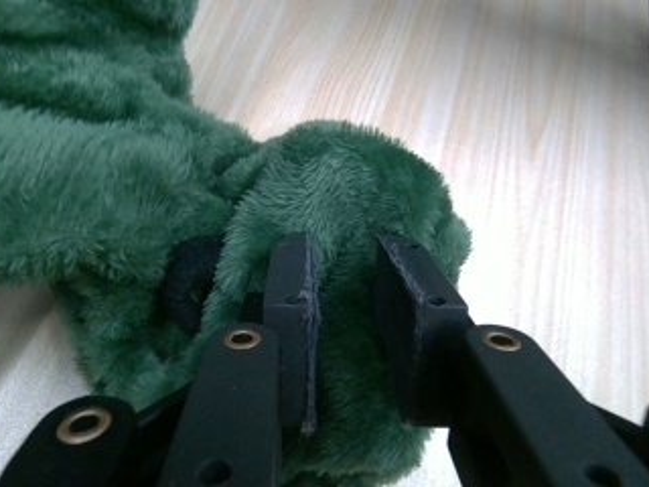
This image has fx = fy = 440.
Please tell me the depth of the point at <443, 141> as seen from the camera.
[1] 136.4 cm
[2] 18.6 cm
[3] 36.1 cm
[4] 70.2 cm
2
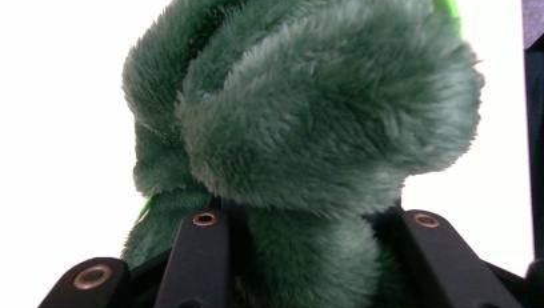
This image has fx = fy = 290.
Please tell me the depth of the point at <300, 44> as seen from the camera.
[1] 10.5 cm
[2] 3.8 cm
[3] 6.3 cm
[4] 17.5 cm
3
